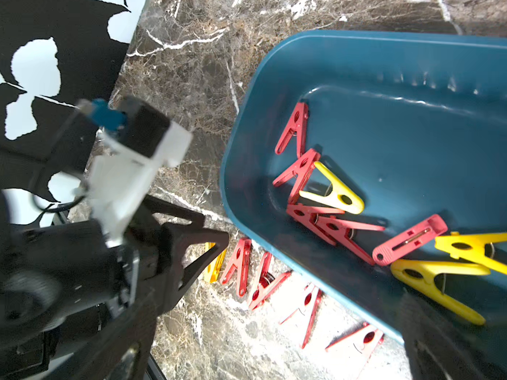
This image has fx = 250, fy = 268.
Gripper aimed at the red peg @ (242, 250), within 2 inches? Reply YES or NO. -> NO.
Gripper aimed at the yellow clothespin @ (417, 273), within 2 inches? Reply YES or NO. -> NO.
Gripper aimed at the red clothespin @ (422, 233), within 2 inches? Reply YES or NO. -> NO.
distance from camera to the red clothespin @ (422, 233) (inches)? -> It's about 7.0 inches away.
